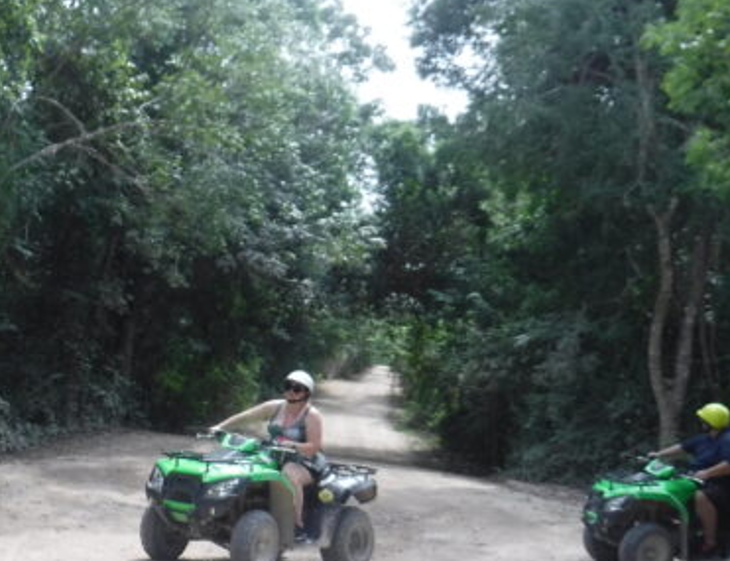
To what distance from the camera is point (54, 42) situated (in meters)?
16.4

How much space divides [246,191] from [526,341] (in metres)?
5.84

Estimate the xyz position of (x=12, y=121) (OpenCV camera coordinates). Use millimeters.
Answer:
(-4739, -2152, 14846)

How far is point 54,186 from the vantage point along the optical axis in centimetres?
1743

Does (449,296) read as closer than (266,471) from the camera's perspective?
No

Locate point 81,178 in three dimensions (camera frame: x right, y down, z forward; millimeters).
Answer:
(-4671, -1693, 18246)

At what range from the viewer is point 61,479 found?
14.1m

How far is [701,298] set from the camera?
18.1 m

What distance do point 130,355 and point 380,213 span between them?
24.4 ft

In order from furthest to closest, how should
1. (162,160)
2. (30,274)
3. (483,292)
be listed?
(483,292) > (30,274) > (162,160)

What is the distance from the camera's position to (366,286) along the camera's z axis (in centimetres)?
2756

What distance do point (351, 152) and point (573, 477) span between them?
356 inches

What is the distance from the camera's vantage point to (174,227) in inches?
729

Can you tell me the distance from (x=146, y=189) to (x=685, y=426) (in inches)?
383

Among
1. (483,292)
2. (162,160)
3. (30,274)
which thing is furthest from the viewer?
(483,292)

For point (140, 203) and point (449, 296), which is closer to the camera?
point (140, 203)

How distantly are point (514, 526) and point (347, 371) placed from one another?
168 ft

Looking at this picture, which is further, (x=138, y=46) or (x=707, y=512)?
(x=138, y=46)

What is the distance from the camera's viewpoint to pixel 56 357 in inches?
820

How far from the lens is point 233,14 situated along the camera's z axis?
760 inches

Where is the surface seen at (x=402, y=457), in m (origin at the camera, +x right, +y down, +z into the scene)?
(0.86, 4.10, 25.94)

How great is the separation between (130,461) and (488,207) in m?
11.0

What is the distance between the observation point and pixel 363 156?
2702cm
